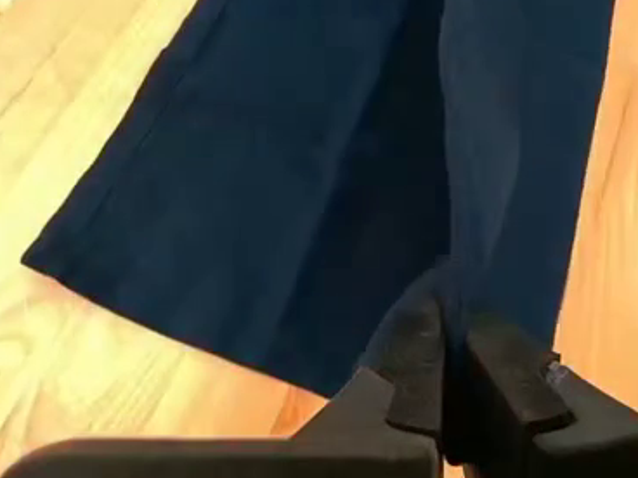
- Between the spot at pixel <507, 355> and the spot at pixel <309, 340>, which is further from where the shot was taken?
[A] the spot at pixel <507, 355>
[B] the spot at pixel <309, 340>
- B
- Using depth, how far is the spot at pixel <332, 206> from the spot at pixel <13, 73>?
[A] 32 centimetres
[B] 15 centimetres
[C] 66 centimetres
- B
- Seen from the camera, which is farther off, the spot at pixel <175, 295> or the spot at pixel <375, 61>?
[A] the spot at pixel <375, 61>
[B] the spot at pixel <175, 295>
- A
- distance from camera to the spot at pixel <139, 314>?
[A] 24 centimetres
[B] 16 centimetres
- A
